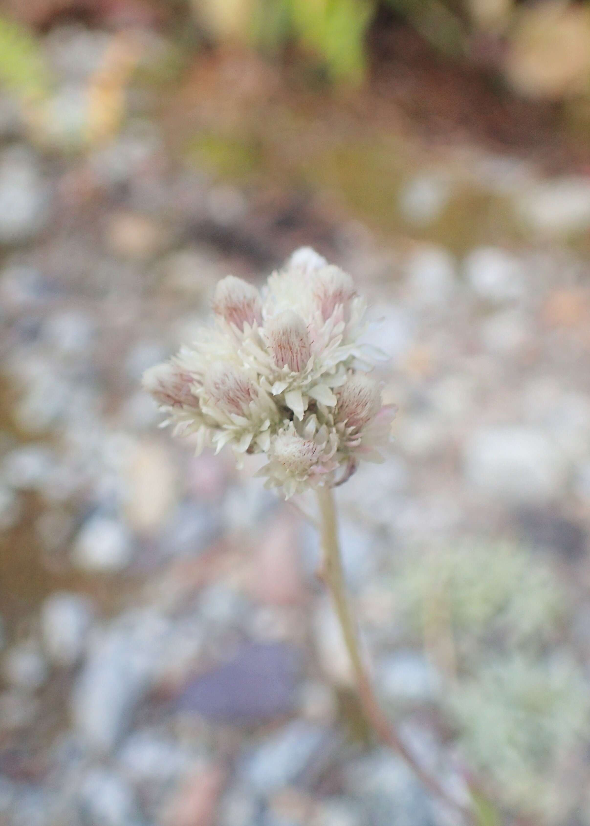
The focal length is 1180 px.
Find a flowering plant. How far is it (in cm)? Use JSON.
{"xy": [292, 412], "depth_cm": 9.7}
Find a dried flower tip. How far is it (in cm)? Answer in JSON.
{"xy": [288, 340], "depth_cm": 9.3}
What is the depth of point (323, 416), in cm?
9.6
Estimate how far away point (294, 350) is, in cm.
9.3
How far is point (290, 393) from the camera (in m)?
0.094
